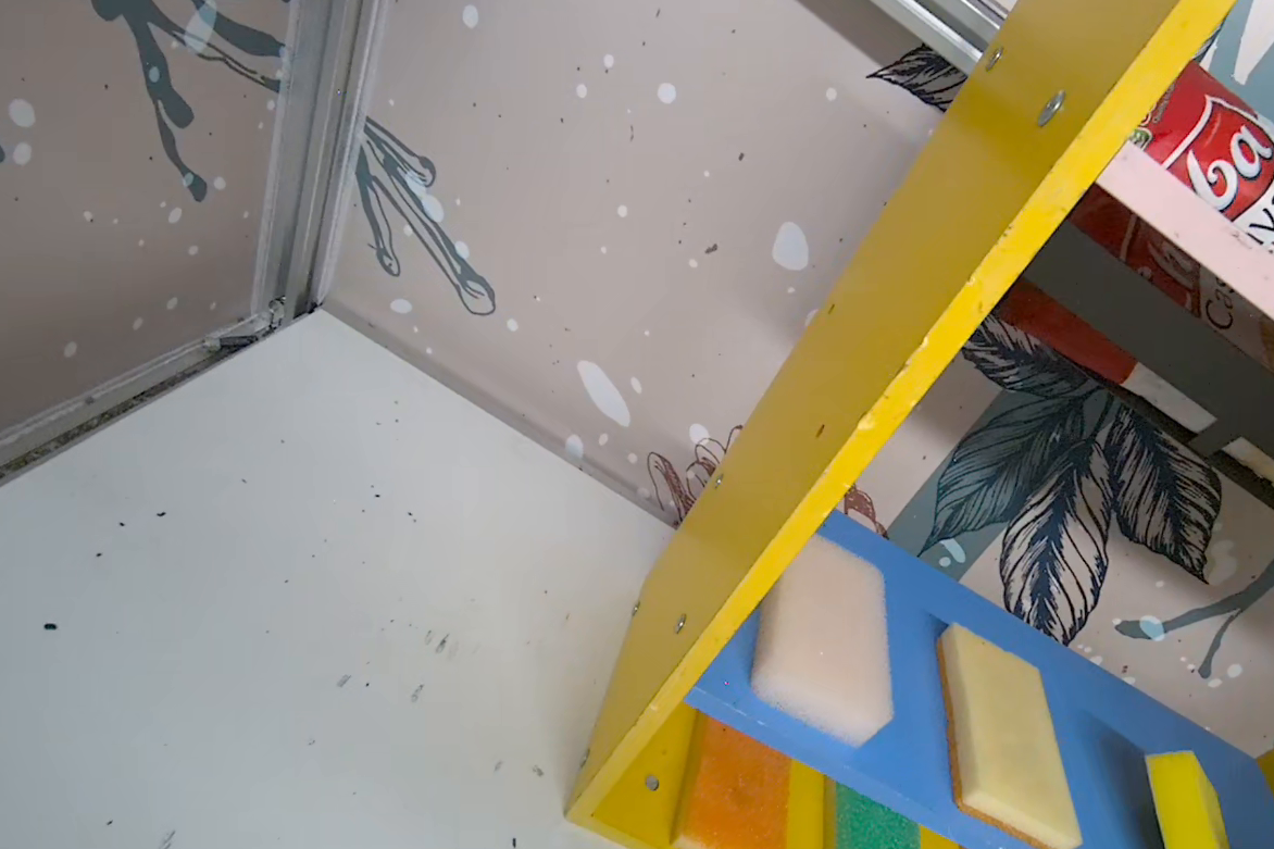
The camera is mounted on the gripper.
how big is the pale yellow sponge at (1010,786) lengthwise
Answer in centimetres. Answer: 11.8
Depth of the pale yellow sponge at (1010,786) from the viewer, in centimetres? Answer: 39.4
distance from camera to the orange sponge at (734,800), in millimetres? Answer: 462
